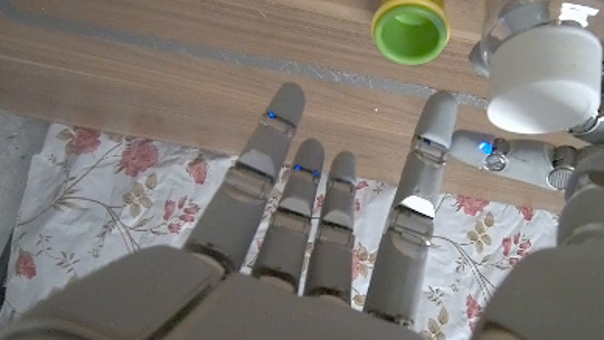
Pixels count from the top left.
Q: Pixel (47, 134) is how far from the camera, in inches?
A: 26.2
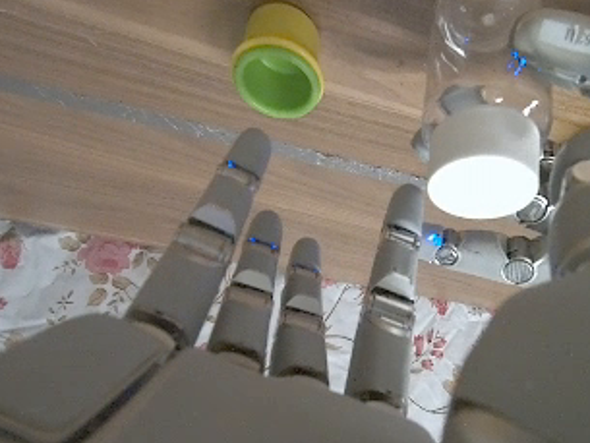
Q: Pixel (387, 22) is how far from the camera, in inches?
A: 10.3
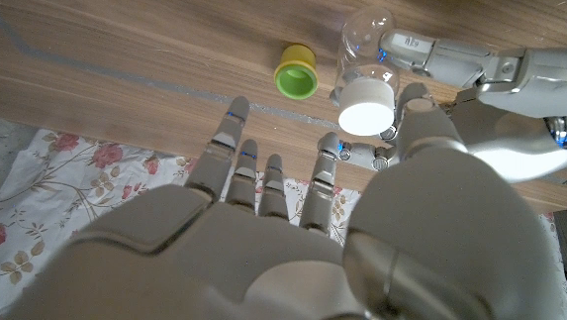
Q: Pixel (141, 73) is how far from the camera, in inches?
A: 13.5
